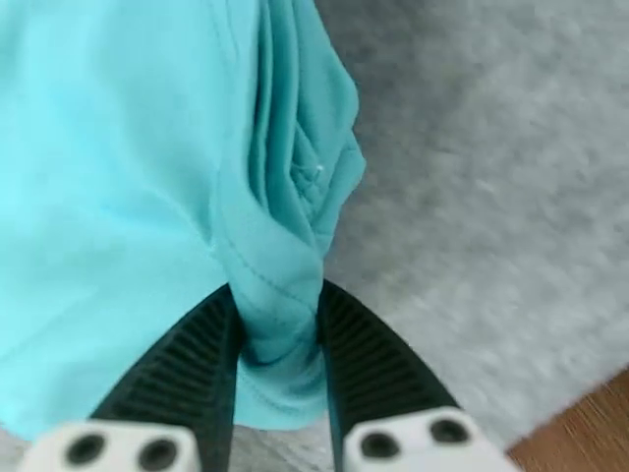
estimated depth of the spot at (34, 207): 163 millimetres.
the spot at (341, 393) depth from viewpoint: 90 millimetres.
less depth (the spot at (371, 374) vs the spot at (425, 67)): The spot at (371, 374).
the spot at (394, 418) vs the spot at (572, 350) closest: The spot at (394, 418).
Distance (the spot at (425, 67), the spot at (393, 38)): 14 millimetres.
